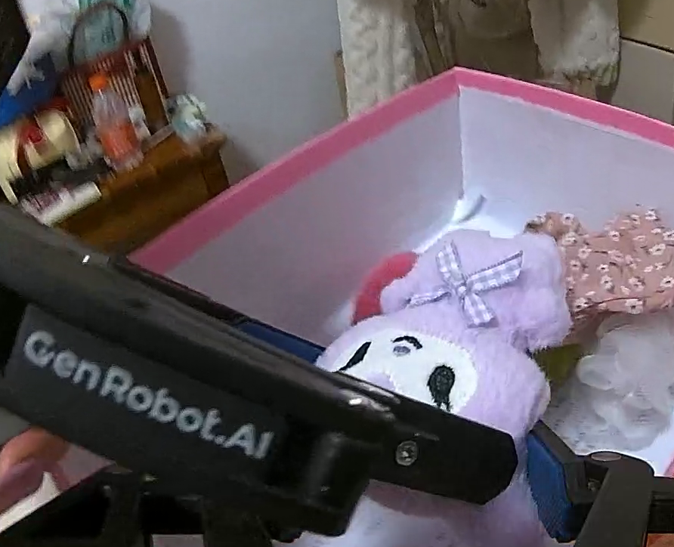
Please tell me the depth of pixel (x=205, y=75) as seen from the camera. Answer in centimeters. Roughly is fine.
127 centimeters
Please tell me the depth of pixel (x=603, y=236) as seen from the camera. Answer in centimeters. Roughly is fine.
21 centimeters
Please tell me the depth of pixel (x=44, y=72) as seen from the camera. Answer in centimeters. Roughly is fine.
92 centimeters
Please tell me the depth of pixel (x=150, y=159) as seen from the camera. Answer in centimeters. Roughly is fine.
94 centimeters
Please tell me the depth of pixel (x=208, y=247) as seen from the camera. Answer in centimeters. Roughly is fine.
24 centimeters
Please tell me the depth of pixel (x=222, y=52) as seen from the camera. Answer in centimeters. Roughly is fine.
126 centimeters
